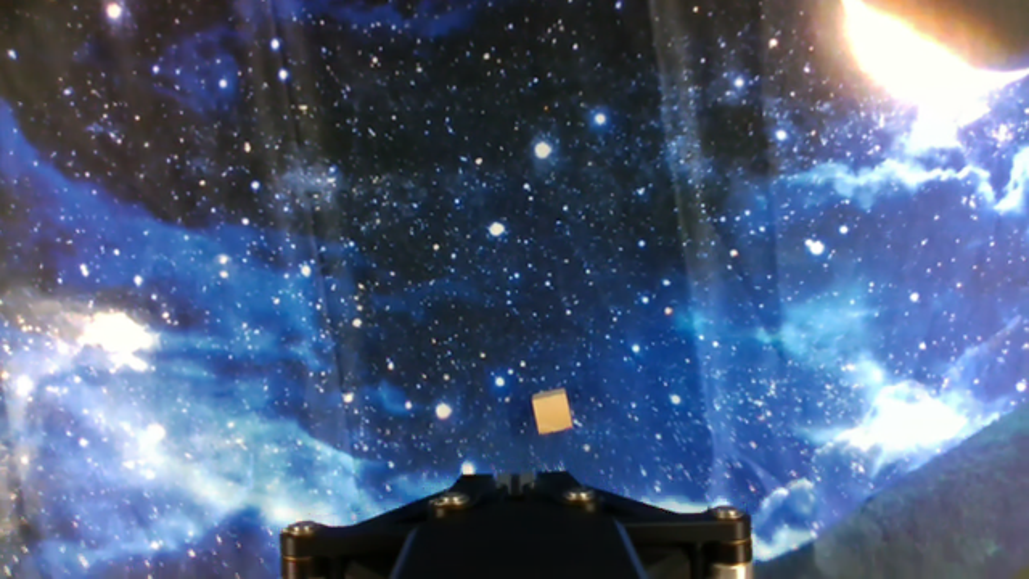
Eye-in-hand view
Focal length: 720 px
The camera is 42.2 cm above the table.
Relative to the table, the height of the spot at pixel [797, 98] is 0.0 cm.
